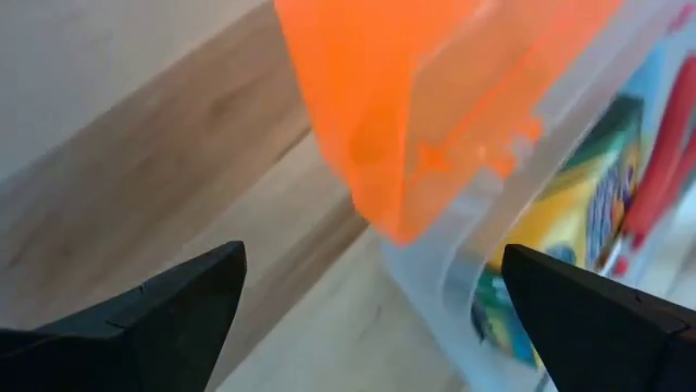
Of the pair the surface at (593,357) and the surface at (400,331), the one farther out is the surface at (400,331).
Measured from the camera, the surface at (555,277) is 8.4cm away.
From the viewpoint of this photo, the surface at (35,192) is 9.7cm away.
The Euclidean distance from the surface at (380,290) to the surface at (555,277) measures 7.8cm.
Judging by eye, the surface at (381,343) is 15.1cm from the camera.
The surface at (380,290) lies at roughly 15.0cm from the camera.
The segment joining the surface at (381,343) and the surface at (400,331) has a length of 1.1cm.
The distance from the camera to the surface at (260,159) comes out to 12.5cm.
